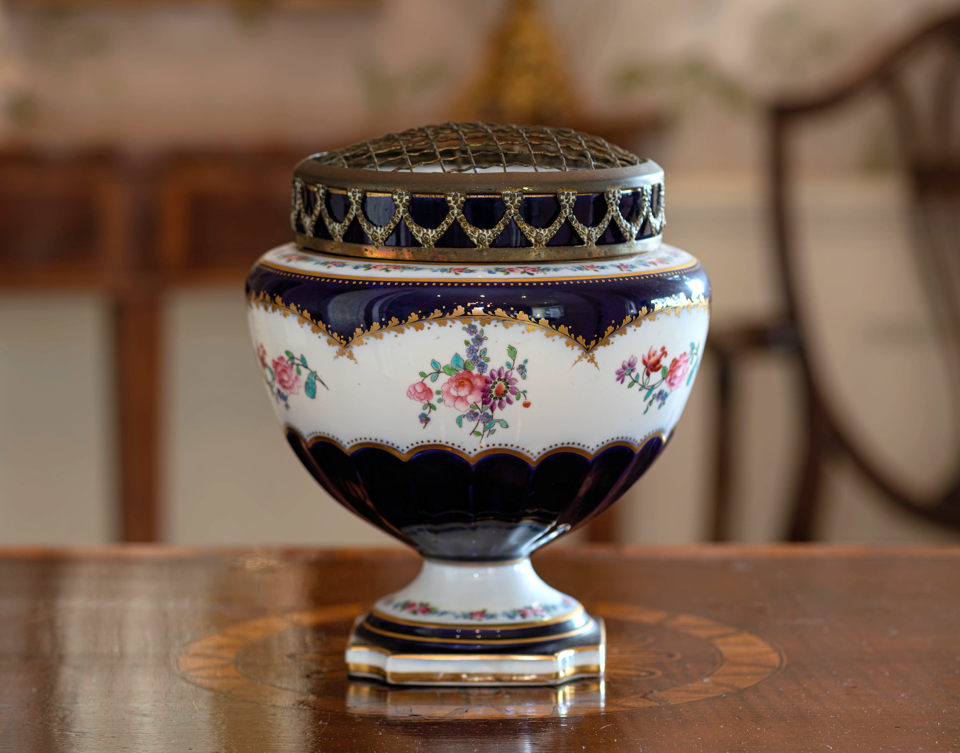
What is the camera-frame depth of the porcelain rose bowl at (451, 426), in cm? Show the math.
Edges: (476, 122), (476, 684)
True span parallel to the image plane: about 21.1 cm
Span in pixels = 684 - 122 = 562 px
Focal length: about 2770 px
Depth = focal length * true span / span in pixels = 2770 * 21.1 / 562 = 104.0 cm
